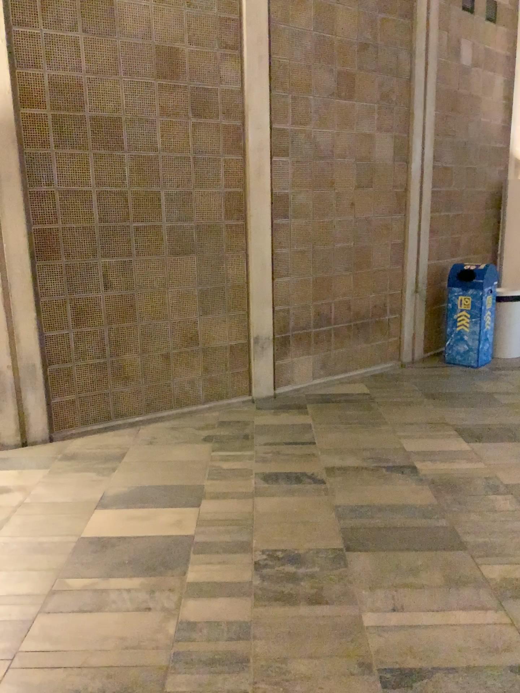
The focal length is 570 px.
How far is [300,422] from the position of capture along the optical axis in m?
4.55

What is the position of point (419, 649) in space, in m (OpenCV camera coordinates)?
(0.61, 1.18, 2.18)

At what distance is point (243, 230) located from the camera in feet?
15.7

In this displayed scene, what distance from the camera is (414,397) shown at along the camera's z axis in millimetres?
4992

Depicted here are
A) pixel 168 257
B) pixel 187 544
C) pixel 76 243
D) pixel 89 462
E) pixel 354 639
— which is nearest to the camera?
pixel 354 639

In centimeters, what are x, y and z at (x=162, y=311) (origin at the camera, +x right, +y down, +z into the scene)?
(-77, -22, 456)

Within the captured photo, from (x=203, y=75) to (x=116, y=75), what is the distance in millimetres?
670

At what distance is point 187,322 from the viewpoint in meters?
4.68

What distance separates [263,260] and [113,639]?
3.26 metres

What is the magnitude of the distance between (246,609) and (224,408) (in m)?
2.51

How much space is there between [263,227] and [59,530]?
2854mm

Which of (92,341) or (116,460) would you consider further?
(92,341)

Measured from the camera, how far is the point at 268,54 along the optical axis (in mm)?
4613

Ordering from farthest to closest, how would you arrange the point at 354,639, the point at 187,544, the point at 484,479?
the point at 484,479 → the point at 187,544 → the point at 354,639

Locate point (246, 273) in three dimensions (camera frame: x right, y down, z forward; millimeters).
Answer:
(-105, -554, 4855)

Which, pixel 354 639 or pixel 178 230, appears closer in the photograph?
pixel 354 639

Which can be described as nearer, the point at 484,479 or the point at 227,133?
the point at 484,479

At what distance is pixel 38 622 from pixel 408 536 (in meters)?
1.78

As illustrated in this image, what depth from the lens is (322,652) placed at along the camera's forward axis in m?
2.17

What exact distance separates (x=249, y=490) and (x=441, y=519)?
1115 millimetres

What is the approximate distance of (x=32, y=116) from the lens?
3.83m

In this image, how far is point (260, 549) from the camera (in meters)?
2.86

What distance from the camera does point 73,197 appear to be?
407 centimetres
